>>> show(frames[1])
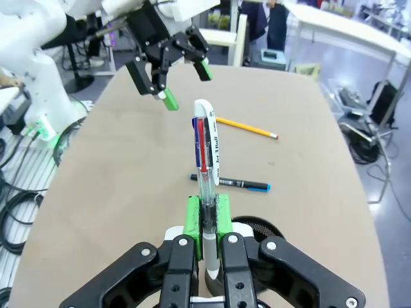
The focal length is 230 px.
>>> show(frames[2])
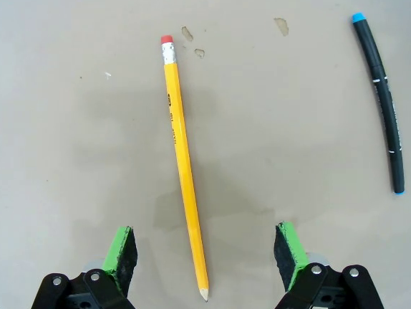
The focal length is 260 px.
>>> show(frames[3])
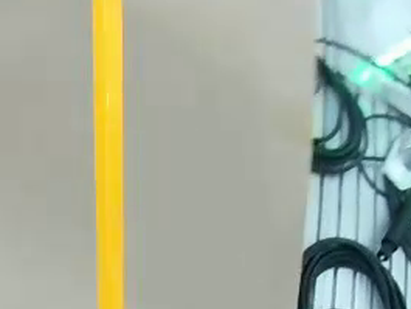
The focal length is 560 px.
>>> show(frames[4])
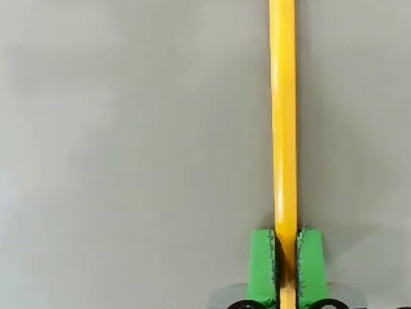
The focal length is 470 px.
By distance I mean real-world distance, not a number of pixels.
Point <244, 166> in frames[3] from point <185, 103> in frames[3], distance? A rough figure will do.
They're about 6 cm apart.
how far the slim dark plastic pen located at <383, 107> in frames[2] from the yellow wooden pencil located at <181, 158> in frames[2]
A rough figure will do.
Around 14 cm.
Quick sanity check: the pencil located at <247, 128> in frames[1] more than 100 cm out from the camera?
no
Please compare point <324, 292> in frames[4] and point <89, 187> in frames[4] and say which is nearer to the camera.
The closer one is point <324, 292> in frames[4].
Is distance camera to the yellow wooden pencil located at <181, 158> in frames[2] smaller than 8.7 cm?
no
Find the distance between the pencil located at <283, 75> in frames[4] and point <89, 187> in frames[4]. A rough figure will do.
That's roughly 8 cm.
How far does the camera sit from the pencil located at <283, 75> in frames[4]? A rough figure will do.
The depth is 13 cm.
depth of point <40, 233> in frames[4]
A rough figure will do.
Maybe 17 cm.
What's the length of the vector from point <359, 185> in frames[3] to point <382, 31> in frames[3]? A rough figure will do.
Just about 23 cm.
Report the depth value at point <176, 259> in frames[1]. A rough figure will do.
I'd say 9 cm.
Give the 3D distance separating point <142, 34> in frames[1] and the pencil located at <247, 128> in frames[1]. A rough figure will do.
Close to 27 cm.
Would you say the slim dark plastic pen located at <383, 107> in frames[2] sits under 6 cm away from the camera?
no
